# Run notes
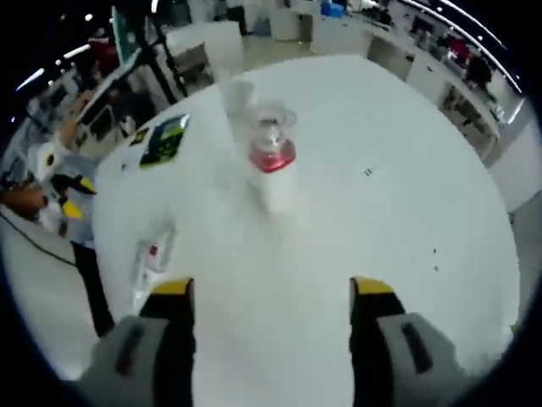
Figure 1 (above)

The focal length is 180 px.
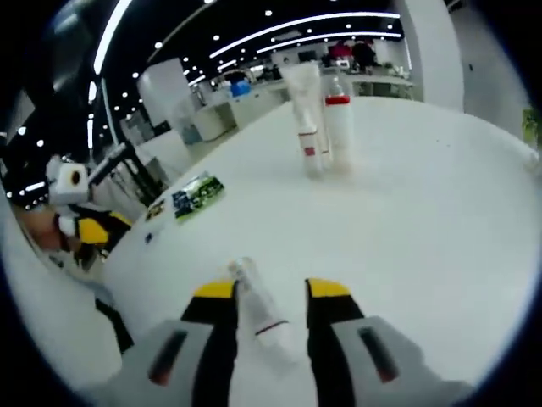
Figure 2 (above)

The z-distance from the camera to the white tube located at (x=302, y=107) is 9.5 inches.
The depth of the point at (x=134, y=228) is 13.4 inches.
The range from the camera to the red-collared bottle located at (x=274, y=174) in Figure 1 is 6.3 inches.
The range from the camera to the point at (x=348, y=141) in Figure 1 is 12.3 inches.
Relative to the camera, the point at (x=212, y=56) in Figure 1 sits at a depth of 50.0 inches.
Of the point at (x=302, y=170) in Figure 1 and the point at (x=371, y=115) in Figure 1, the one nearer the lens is the point at (x=302, y=170) in Figure 1.
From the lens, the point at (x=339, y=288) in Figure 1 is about 8.3 inches away.
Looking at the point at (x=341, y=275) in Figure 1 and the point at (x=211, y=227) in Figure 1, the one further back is the point at (x=211, y=227) in Figure 1.
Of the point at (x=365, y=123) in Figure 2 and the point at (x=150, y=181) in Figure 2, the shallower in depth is the point at (x=365, y=123) in Figure 2.
